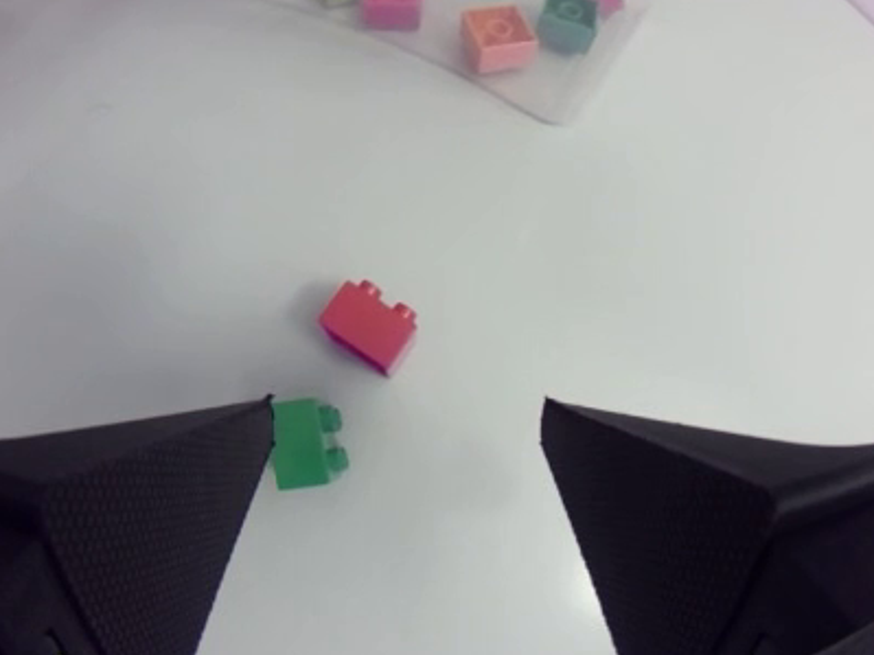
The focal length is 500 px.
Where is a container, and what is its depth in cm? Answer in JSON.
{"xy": [539, 73], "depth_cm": 25.1}
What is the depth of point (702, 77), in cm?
26.0
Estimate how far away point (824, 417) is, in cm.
19.7
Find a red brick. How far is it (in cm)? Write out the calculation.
Location: (366, 323)
Edge pixels: (332, 298), (407, 348)
Span in pixels = sqrt((407 - 332)^2 + (348 - 298)^2) = 90 px
Physical span ≈ 3.3 cm
Distance = focal length * physical span / span in pixels = 500 * 3.3 / 90 = 18.3 cm
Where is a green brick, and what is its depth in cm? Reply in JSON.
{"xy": [309, 445], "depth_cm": 16.5}
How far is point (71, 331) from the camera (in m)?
0.205
